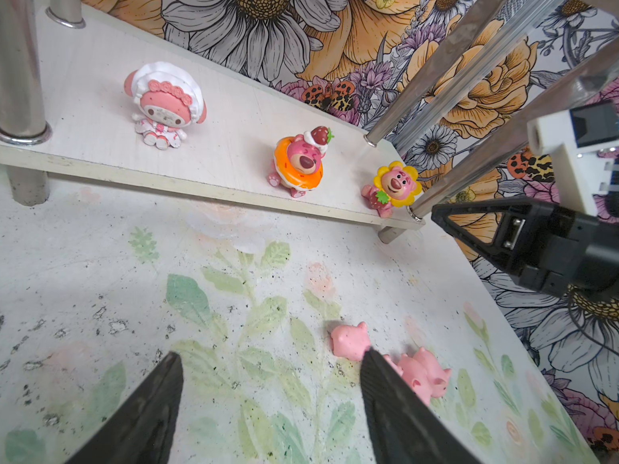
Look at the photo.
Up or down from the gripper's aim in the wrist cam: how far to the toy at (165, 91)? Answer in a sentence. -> To bring the jaws onto the toy at (165, 91) vertically in the wrist view, the gripper should travel 75 mm up.
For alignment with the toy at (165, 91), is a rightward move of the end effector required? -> no
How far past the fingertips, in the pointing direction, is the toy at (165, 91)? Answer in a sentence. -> Along the gripper's pointing direction, the toy at (165, 91) lies ahead of the fingertips by 149 mm.
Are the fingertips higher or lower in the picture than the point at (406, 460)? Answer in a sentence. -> In the picture, the fingertips appear higher than the point at (406, 460).
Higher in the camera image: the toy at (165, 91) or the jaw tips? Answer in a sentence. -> In the camera image, the toy at (165, 91) appears higher than the jaw tips.
